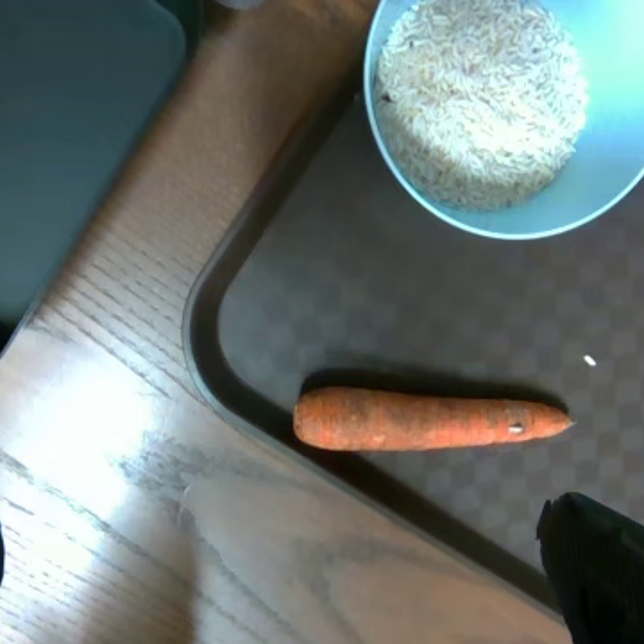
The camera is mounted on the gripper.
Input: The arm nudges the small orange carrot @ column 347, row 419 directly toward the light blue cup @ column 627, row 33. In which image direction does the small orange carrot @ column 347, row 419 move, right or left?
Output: right
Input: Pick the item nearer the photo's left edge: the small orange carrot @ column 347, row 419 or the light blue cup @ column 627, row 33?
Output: the small orange carrot
